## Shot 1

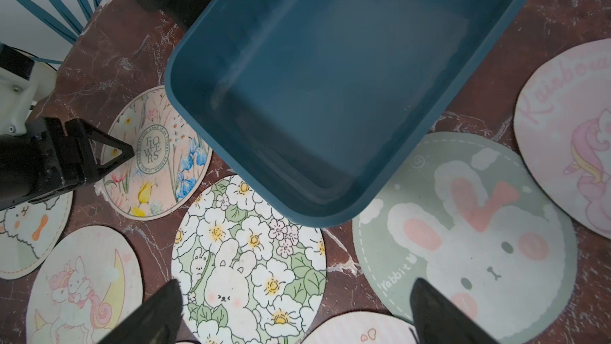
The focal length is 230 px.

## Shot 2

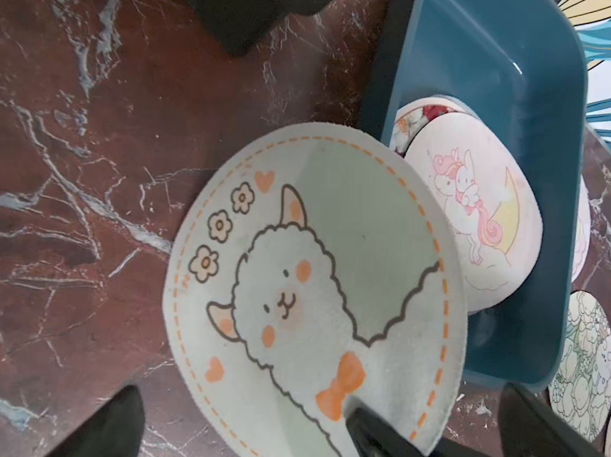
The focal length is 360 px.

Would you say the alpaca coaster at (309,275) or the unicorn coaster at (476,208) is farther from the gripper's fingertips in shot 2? the unicorn coaster
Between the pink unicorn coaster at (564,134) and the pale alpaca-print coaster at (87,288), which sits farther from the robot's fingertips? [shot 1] the pale alpaca-print coaster
